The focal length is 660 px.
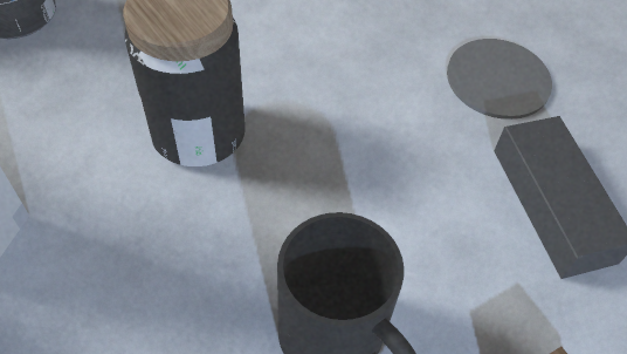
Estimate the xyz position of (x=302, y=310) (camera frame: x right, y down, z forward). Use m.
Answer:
(-0.005, 0.066, 0.324)

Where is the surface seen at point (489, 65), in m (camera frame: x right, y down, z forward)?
(0.146, -0.092, 0.545)

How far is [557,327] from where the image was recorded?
1.361ft

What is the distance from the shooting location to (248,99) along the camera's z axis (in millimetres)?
517

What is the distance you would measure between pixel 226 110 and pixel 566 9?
0.345m

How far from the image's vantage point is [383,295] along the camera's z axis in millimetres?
385

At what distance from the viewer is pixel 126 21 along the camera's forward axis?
15.41 inches

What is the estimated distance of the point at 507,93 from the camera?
20.77 inches

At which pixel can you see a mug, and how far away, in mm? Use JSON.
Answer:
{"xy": [343, 286], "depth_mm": 422}

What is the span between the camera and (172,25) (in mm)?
390

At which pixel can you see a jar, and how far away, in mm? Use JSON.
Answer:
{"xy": [186, 68], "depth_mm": 396}

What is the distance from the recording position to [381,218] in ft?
1.503

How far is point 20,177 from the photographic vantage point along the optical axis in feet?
1.529
